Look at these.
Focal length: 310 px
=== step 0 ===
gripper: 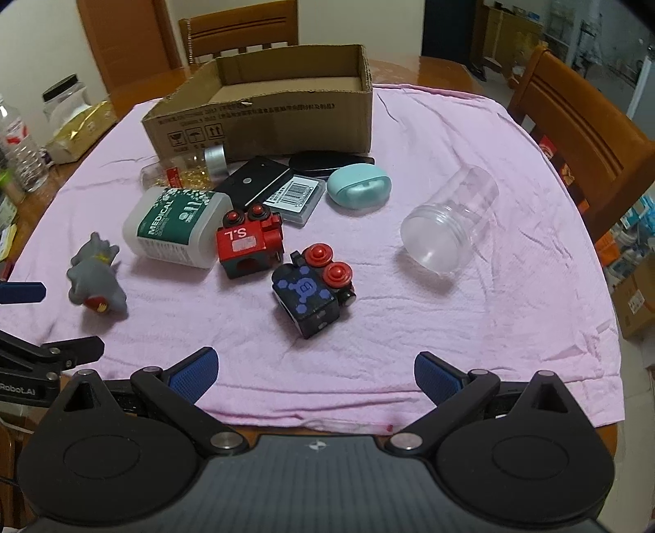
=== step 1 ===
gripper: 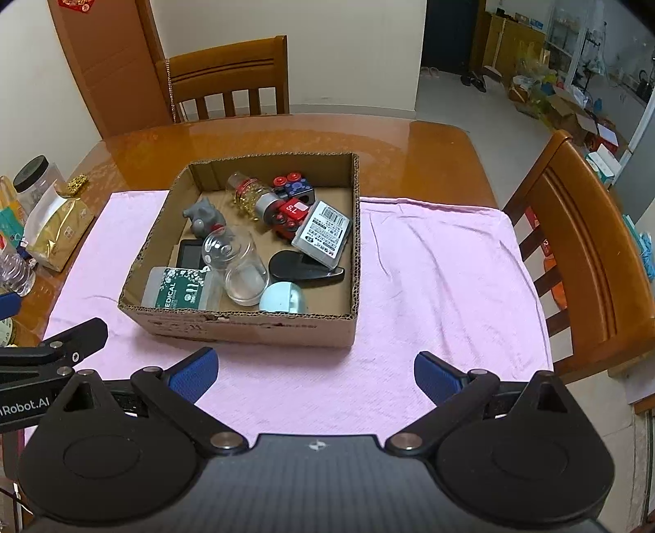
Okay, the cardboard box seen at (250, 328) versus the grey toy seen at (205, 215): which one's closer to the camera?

cardboard box

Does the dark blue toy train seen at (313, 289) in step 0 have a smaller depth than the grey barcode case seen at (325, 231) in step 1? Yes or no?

Yes.

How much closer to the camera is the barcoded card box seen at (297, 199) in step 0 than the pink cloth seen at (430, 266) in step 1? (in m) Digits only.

0.11

